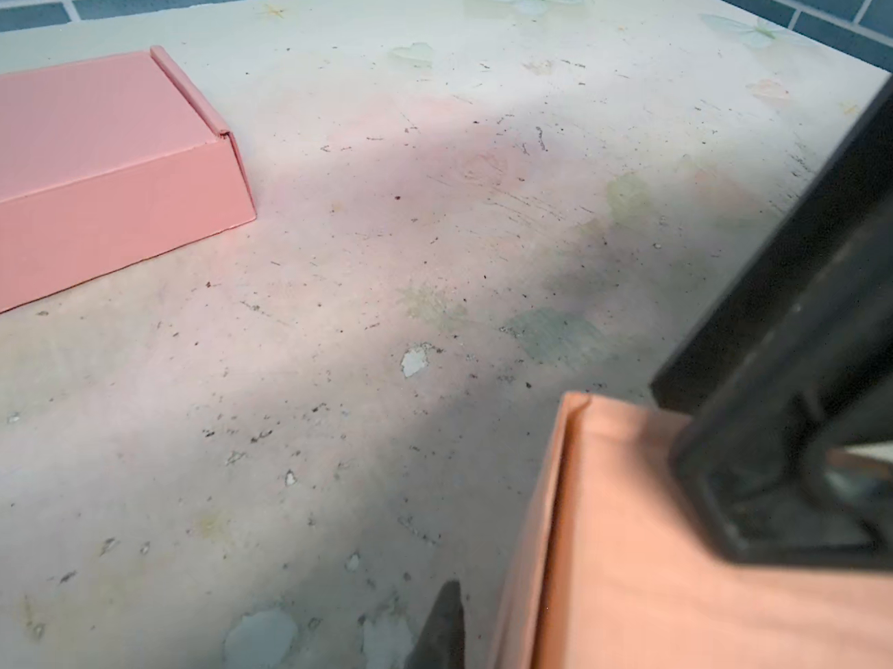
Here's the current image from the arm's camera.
| fingertip offset to the finished pink box at x=38, y=179 | left: 17.5 centimeters, up: 5.8 centimeters, forward: 12.6 centimeters |
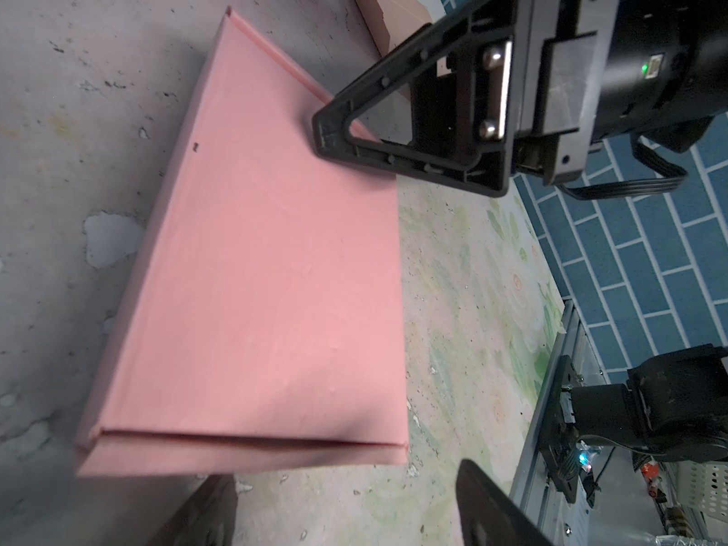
| fingertip offset to the finished pink box at x=250, y=374 | left: 2.6 centimeters, up: 2.9 centimeters, forward: 1.0 centimeters |
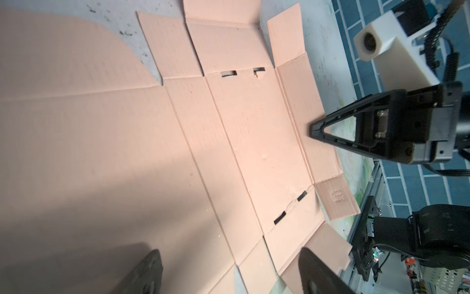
| fingertip offset to the box at x=188, y=167 | left: 2.9 centimeters, up: 2.8 centimeters, forward: 4.7 centimeters |
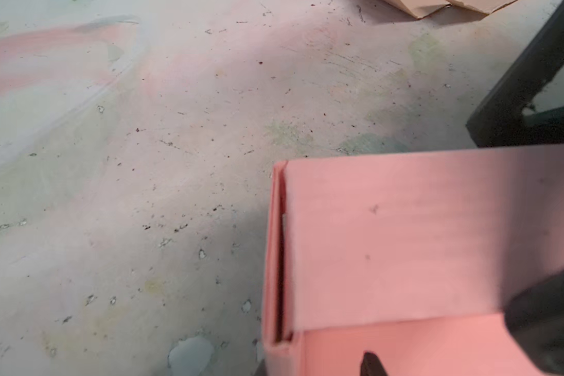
| fingertip offset to the peach box blank at x=410, y=240 | right: 2.0 centimeters, up: 4.4 centimeters, back: 0.4 centimeters |
